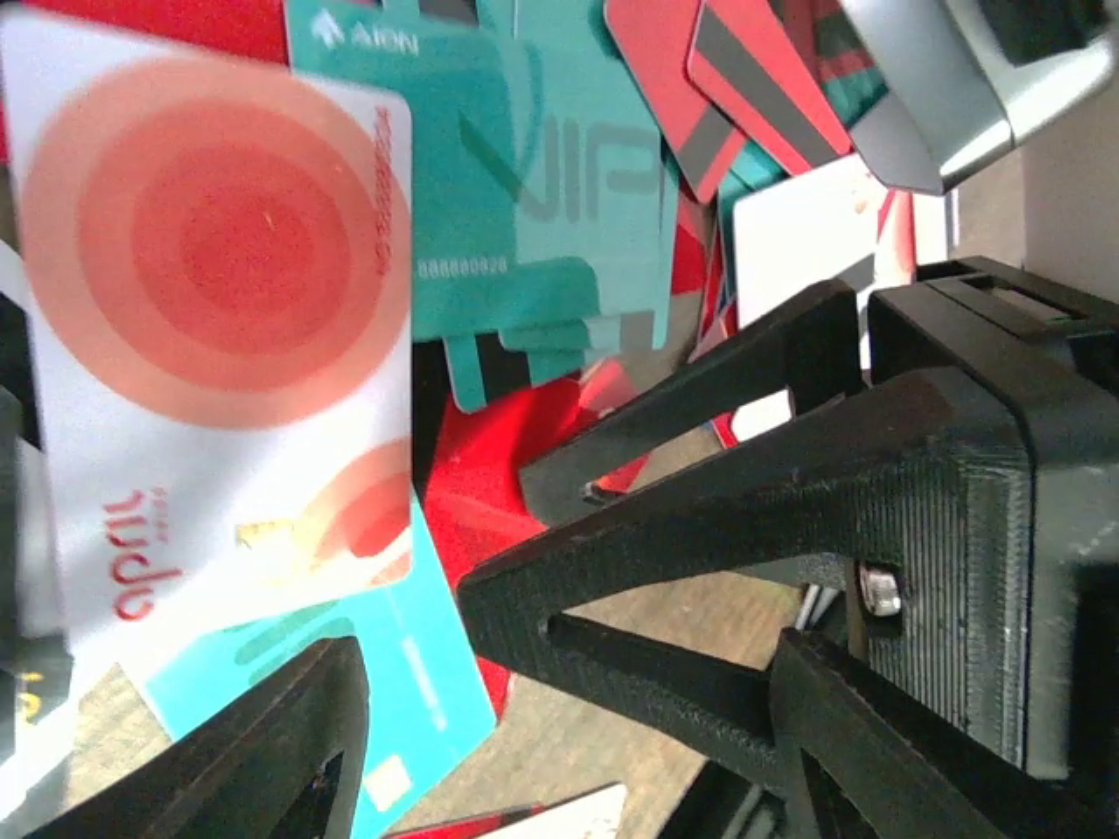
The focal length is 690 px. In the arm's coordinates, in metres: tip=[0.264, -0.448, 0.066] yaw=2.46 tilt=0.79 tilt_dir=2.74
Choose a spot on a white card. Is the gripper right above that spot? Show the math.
White card: at (215, 217)
Where the gripper would land: (487, 625)
Gap right in the picture: about -0.023 m
Gap up in the picture: about 0.063 m
Picture right, in the arm's axes = (cos(yaw), sin(yaw)) = (cos(2.46), sin(2.46)) = (-0.777, 0.630)
Picture up, in the arm's axes = (-sin(yaw), cos(yaw)) = (-0.630, -0.777)
Move = gap right * picture right + gap up * picture up = -0.023 * (-0.777, 0.630) + 0.063 * (-0.630, -0.777) = (-0.022, -0.063) m
Target = tip + move = (0.264, -0.448) + (-0.022, -0.063) = (0.242, -0.511) m
Length of the move = sqrt((-0.022)^2 + (-0.063)^2) = 0.067 m
Lined up (within 0.02 m)? 0.067 >= 0.02, so no
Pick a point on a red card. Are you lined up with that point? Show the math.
Red card: at (651, 30)
Where the gripper would land: (487, 625)
Gap right in the picture: about 0.072 m
Gap up in the picture: about 0.106 m
Picture right, in the arm's axes = (cos(yaw), sin(yaw)) = (cos(2.46), sin(2.46)) = (-0.777, 0.630)
Picture up, in the arm's axes = (-sin(yaw), cos(yaw)) = (-0.630, -0.777)
Move = gap right * picture right + gap up * picture up = 0.072 * (-0.777, 0.630) + 0.106 * (-0.630, -0.777) = (-0.123, -0.037) m
Target = tip + move = (0.264, -0.448) + (-0.123, -0.037) = (0.141, -0.485) m
Length of the move = sqrt((-0.123)^2 + (-0.037)^2) = 0.128 m
Lined up (within 0.02 m)? 0.128 >= 0.02, so no
